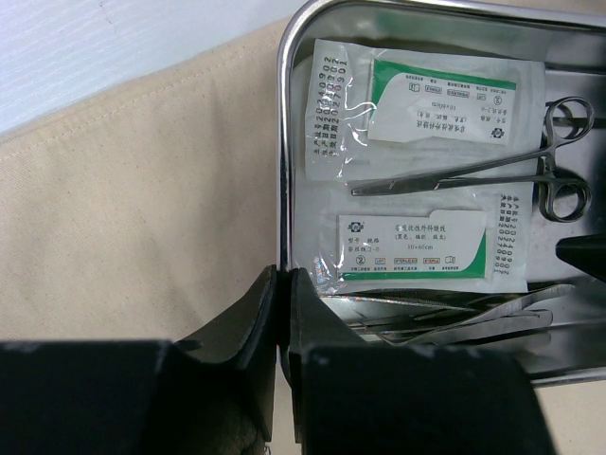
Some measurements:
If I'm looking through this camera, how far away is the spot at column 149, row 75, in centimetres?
Approximately 15.7 centimetres
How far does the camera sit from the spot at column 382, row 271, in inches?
Approximately 7.0 inches
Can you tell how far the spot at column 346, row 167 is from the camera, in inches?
Approximately 6.8 inches
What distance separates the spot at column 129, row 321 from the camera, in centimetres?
Approximately 16.8 centimetres
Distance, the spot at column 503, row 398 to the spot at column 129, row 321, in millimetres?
Approximately 169 millimetres
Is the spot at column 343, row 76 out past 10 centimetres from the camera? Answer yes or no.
Yes
